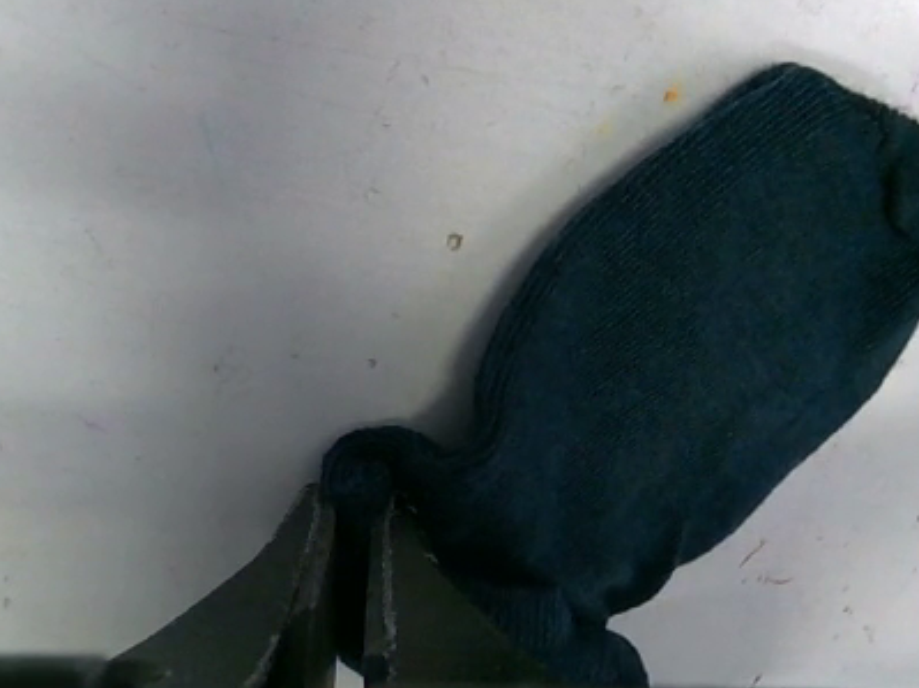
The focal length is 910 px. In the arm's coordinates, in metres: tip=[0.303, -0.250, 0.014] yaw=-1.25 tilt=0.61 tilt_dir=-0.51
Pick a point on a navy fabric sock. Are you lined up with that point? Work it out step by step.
Navy fabric sock: pixel (735, 293)
Going straight down, the gripper lands at: (346, 490)
Error right in the picture ≈ 0.072 m
Error up in the picture ≈ 0.028 m
Picture right, in the arm's axes = (cos(yaw), sin(yaw)) = (cos(-1.25), sin(-1.25)) = (0.315, -0.949)
Picture up, in the arm's axes = (-sin(yaw), cos(yaw)) = (0.949, 0.315)
Move = error right * picture right + error up * picture up = 0.072 * (0.315, -0.949) + 0.028 * (0.949, 0.315) = (0.049, -0.060) m
Target = tip + move = (0.303, -0.250) + (0.049, -0.060) = (0.352, -0.310) m
Length of the move = sqrt(0.049^2 + (-0.060)^2) = 0.077 m
Lined up (within 0.02 m)? 0.077 >= 0.02, so no
